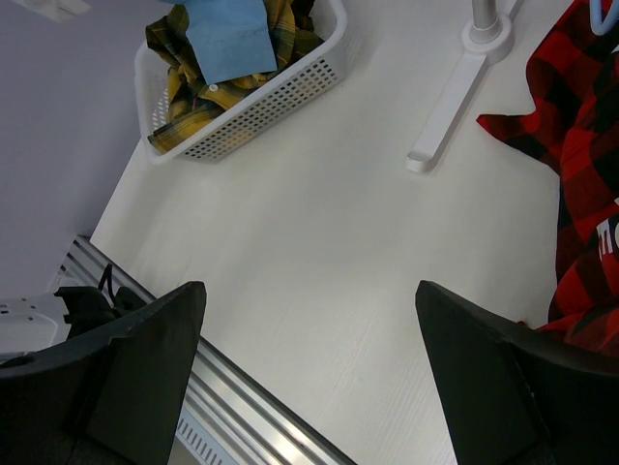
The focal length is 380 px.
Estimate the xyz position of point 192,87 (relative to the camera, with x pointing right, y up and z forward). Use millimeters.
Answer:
(-176, 217, 550)

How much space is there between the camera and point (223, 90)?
55.0 cm

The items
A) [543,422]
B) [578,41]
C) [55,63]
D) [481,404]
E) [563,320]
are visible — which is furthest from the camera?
[55,63]

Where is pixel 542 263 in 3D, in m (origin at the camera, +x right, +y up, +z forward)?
(0.234, -0.028, 0.384)

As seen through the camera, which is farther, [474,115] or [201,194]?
[201,194]

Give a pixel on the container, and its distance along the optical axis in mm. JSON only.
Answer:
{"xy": [280, 97], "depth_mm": 537}

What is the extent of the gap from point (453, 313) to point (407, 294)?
0.340 metres

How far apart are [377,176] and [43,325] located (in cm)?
45.8

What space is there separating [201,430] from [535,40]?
26.01 inches

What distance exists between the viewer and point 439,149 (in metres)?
0.450

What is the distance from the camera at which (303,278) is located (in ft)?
1.674

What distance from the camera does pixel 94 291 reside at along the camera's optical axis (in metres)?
0.531

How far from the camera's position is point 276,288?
52.7 centimetres

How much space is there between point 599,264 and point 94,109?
0.812 m

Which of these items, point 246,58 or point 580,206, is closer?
point 580,206

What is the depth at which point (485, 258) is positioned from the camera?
16.17 inches

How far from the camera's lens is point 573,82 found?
390 mm

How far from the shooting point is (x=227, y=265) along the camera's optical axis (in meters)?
0.578

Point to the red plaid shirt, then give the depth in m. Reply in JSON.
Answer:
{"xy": [580, 165], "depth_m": 0.317}
